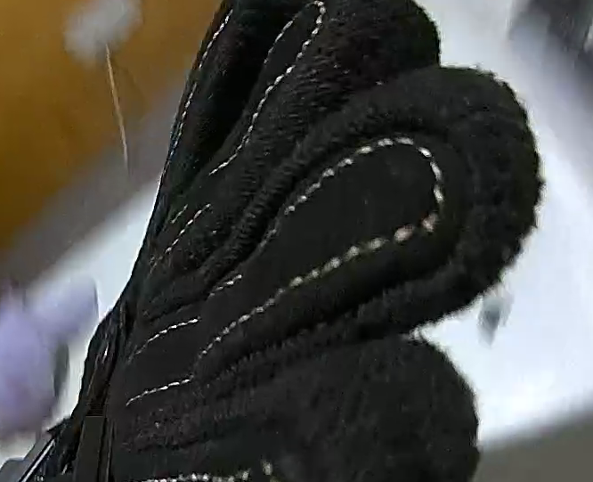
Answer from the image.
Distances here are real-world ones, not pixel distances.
point-to-point distance the point at x=55, y=367–the point at x=115, y=259	16 cm
the point at x=508, y=60 observed depth	46 cm
the point at x=54, y=141 range from camera	124 cm
shallower of the point at x=115, y=259 and the point at x=533, y=36	the point at x=533, y=36
camera depth of the point at x=52, y=269	122 cm
the point at x=533, y=36 / the point at x=508, y=60 distance	4 cm
the point at x=55, y=367 or the point at x=111, y=168 farther away	the point at x=111, y=168
